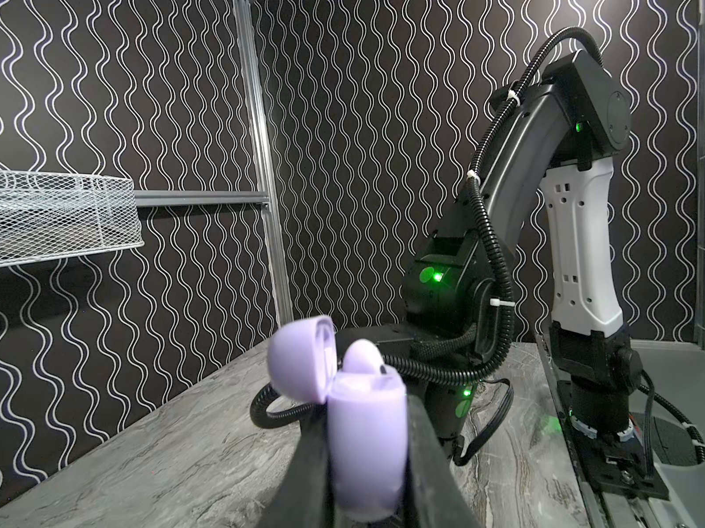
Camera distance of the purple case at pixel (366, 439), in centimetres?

Roughly 6.9 centimetres.

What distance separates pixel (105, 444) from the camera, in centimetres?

That's 54.3 centimetres.

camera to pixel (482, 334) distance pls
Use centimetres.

Somewhere near 21.1 centimetres.

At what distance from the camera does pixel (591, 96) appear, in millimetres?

About 255 millimetres.

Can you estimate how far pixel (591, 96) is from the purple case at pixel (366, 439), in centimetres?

Just about 34.4 centimetres.

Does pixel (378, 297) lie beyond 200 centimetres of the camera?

no

